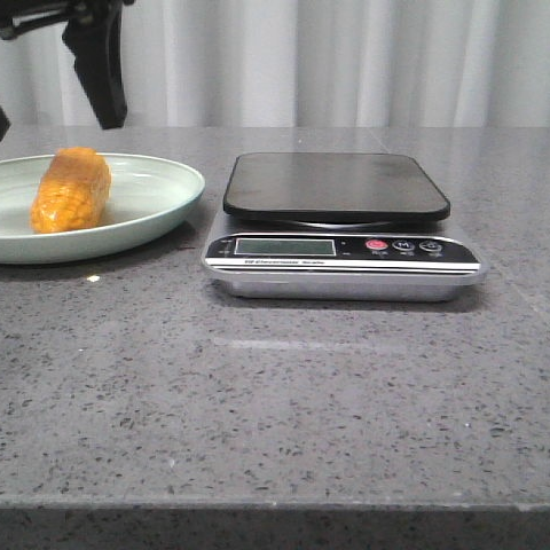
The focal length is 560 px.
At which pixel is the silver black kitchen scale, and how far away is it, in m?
(320, 220), 0.323 m
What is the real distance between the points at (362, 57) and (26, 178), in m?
0.47
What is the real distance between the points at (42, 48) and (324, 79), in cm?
40.7
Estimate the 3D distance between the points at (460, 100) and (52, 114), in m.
0.58
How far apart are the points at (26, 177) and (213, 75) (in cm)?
41.2
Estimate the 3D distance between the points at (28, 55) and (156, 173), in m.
0.47
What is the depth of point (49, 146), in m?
0.86
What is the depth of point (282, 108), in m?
0.75
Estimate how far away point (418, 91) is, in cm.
81.2
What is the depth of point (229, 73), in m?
0.81
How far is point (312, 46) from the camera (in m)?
0.80
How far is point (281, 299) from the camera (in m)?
0.29
